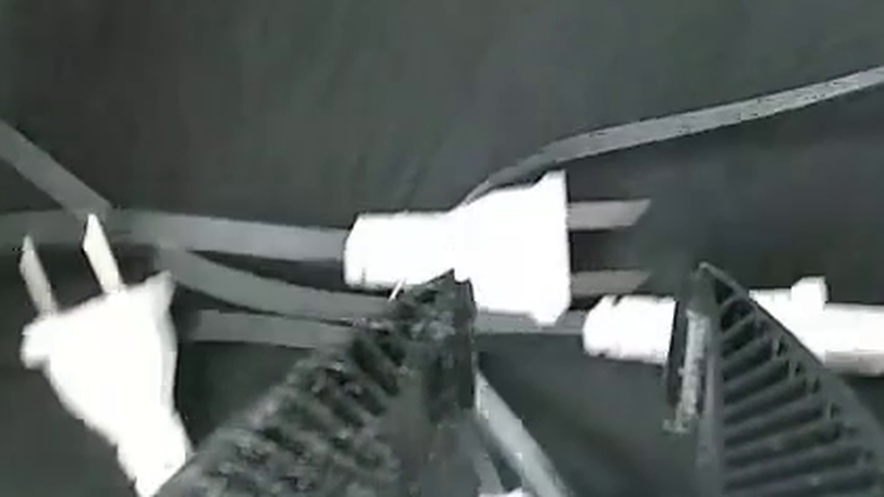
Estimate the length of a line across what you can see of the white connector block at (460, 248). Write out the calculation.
Real size ≈ 4.1 cm
Opposite edges: (346, 248), (567, 248)
Size in the image = 567 − 346 = 221 px
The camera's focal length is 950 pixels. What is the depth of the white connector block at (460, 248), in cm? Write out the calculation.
Depth = focal length × real size / size in the image = 950 × 4.1 / 221 = 17.6 cm
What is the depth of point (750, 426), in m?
0.099
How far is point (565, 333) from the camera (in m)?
0.178
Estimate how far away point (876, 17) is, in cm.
17.2
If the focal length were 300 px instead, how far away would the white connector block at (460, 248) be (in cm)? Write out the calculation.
Depth = focal length × real size / size in the image = 300 × 4.1 / 221 = 5.6 cm
